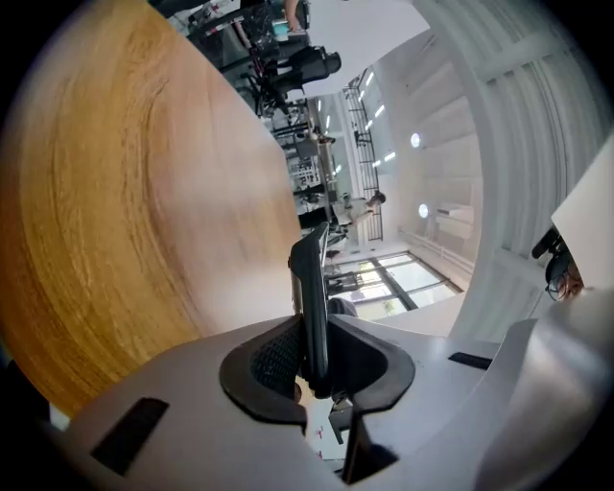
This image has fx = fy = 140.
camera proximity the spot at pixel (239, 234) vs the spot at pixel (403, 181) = The spot at pixel (239, 234).
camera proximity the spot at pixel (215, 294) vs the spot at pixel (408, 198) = The spot at pixel (215, 294).
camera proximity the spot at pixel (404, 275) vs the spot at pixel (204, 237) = The spot at pixel (204, 237).
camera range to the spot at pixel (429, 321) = 8 feet.
